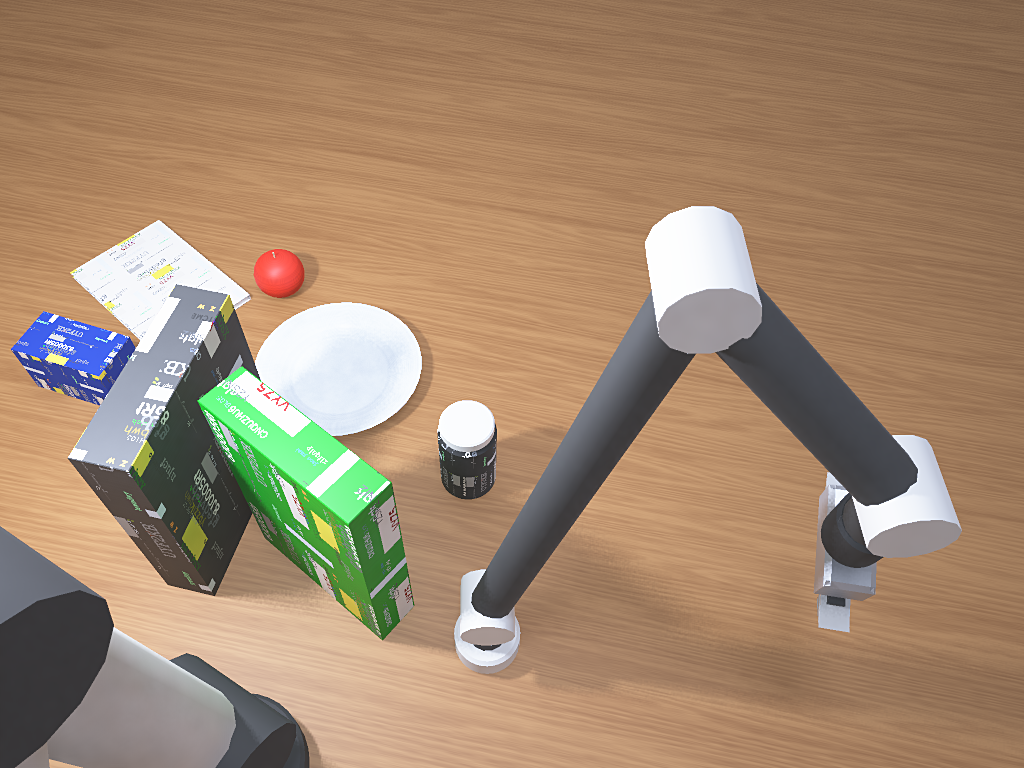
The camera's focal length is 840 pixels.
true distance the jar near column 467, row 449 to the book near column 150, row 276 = 60 cm
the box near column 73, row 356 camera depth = 106 cm
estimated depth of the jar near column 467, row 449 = 95 cm
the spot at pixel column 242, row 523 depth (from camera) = 100 cm
